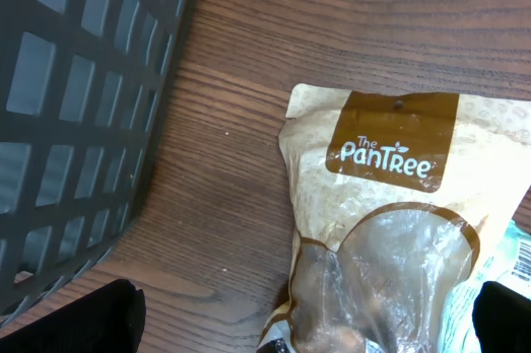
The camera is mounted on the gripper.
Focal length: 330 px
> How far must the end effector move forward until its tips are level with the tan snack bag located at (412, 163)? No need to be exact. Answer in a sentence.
Measured along the approach axis, the fingertips are short of the tan snack bag located at (412, 163) by 109 millimetres.
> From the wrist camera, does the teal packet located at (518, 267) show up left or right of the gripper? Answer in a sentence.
With respect to the fingers, the teal packet located at (518, 267) is located on the right.
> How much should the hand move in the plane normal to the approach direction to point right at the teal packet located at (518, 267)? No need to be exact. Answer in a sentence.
The sideways and vertical offset from the gripper's axis to the teal packet located at (518, 267) is 146 millimetres to the right and 72 millimetres down.
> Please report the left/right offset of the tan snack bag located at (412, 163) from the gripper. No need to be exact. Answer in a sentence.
The lateral move that lines the hand up with the tan snack bag located at (412, 163) is 68 millimetres to the right.
